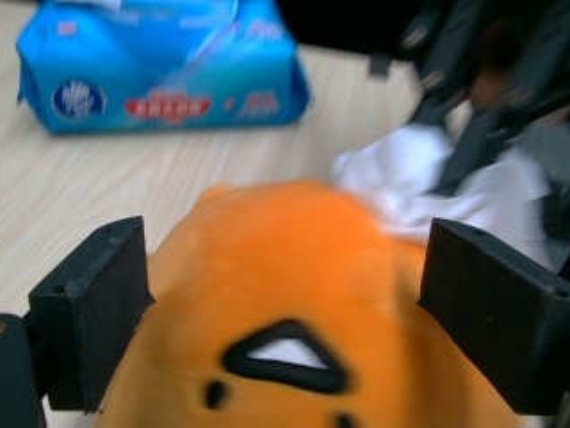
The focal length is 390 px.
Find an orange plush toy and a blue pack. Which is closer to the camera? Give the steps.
Orange plush toy: at (289, 339), depth ≈ 8.5 cm
Blue pack: at (136, 65), depth ≈ 26.2 cm
Compare the depths: 8.5 < 26.2
Closer: orange plush toy
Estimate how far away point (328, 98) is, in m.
0.347
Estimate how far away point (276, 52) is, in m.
0.272
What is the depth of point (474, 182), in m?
0.121
